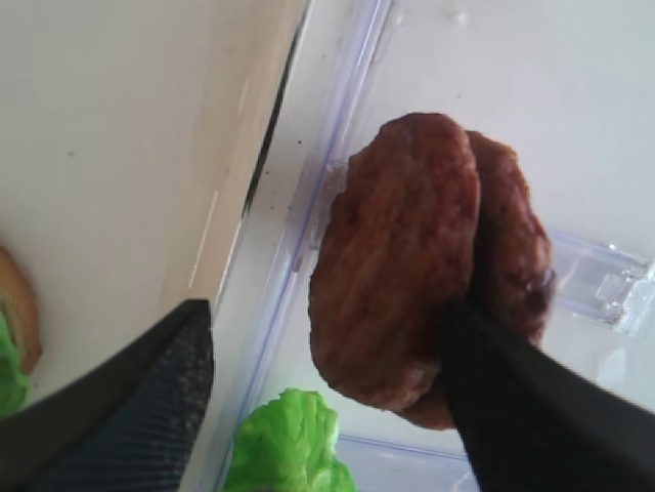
Question: sideways move needed to align with the meat patty at pixel x=396, y=248? Report lengths in centimeters. Use a full sentence.
Answer: Centering the tool tip on the meat patty at pixel x=396, y=248 calls for a sideways translation of 1.7 centimeters to the right.

Question: The lettuce at pixel x=285, y=443 closer than 20 centimeters to the fingertips? Yes or no?
Answer: Yes

Question: Given the gripper's current pointing direction, how far ahead of the fingertips is the meat patty at pixel x=396, y=248? Report lengths in centimeters. Use a full sentence.
Answer: In the pointing direction, the distance still to close between the jaws and the meat patty at pixel x=396, y=248 is 0.7 centimeters.

